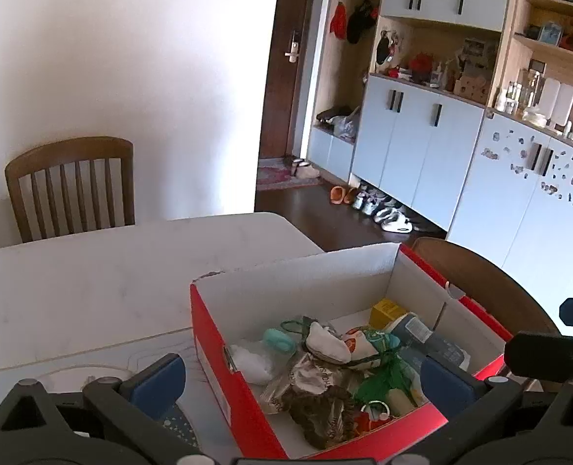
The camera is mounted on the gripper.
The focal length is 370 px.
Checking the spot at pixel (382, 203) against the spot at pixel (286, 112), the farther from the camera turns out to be the spot at pixel (286, 112).
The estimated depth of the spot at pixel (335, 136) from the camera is 9.4 ft.
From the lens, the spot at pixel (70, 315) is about 1.4 ft away.
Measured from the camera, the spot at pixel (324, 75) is 9.6 ft away.
